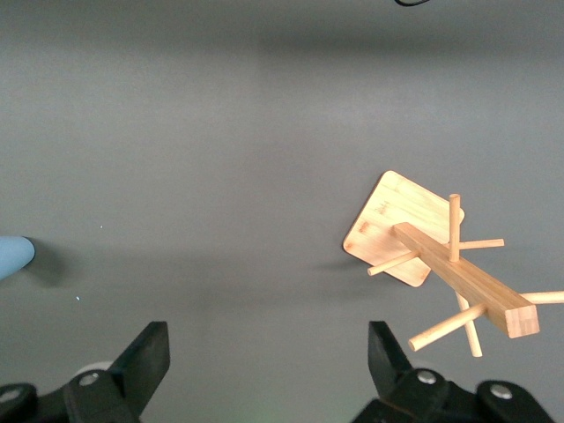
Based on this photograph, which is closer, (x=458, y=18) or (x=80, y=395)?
(x=80, y=395)

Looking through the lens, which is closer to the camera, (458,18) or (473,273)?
(473,273)

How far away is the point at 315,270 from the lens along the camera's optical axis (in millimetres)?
623

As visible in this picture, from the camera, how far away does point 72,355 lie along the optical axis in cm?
67.0

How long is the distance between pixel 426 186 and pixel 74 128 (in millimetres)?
630

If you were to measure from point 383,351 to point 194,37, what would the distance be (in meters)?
0.594

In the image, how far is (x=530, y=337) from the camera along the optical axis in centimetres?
62.8

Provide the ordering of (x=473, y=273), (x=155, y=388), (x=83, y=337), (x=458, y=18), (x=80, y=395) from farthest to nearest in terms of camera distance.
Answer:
(x=83, y=337), (x=458, y=18), (x=473, y=273), (x=155, y=388), (x=80, y=395)

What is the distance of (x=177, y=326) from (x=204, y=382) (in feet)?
0.419

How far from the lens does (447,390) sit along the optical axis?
98mm

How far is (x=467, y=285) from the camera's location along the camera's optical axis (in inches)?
12.97

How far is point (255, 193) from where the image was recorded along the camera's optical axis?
60.6cm

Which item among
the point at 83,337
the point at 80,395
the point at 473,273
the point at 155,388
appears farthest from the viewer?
the point at 83,337

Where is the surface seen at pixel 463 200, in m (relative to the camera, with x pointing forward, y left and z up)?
(0.592, -0.314, 0.021)

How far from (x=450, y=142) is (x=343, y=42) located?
24.7 cm

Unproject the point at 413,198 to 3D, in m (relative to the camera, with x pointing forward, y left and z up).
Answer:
(0.581, -0.221, 0.024)

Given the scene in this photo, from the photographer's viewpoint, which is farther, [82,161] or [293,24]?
[82,161]

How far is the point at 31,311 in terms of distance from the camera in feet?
2.162

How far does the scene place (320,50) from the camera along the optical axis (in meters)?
0.564

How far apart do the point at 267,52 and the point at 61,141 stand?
39.9 centimetres

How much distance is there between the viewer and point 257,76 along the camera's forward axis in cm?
57.5

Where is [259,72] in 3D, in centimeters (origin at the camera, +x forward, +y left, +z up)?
(57.3, 4.2, 23.6)

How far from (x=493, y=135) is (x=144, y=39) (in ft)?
2.013
